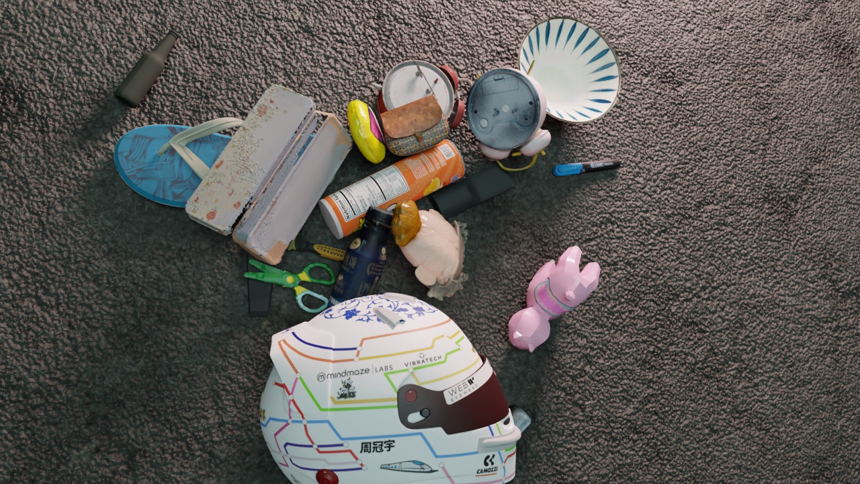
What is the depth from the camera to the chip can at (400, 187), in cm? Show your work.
Edge pixels: (325, 222), (460, 154)
Real span across the line of sight: about 21.7 cm
Span in pixels = sqrt((460 - 325)^2 + (222 - 154)^2) = 151 px
Focal length: about 620 px
Distance from the camera = focal length * real span / span in pixels = 620 * 21.7 / 151 = 89.1 cm
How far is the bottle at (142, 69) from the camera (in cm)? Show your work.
Edge pixels: (174, 31), (123, 102)
Real span across the line of sight: about 12.0 cm
Span in pixels = sqrt((174 - 123)^2 + (102 - 31)^2) = 87 px
Distance from the camera = focal length * real span / span in pixels = 620 * 12.0 / 87 = 85.5 cm
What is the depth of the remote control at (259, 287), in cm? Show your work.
Edge pixels: (253, 265), (253, 317)
Real span across the line of sight: about 7.2 cm
Span in pixels = 317 - 265 = 52 px
Distance from the camera = focal length * real span / span in pixels = 620 * 7.2 / 52 = 85.8 cm
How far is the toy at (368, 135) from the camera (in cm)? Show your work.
Edge pixels: (352, 100), (379, 162)
Real span across the line of sight: about 9.7 cm
Span in pixels = sqrt((379 - 352)^2 + (162 - 100)^2) = 68 px
Distance from the camera = focal length * real span / span in pixels = 620 * 9.7 / 68 = 88.4 cm
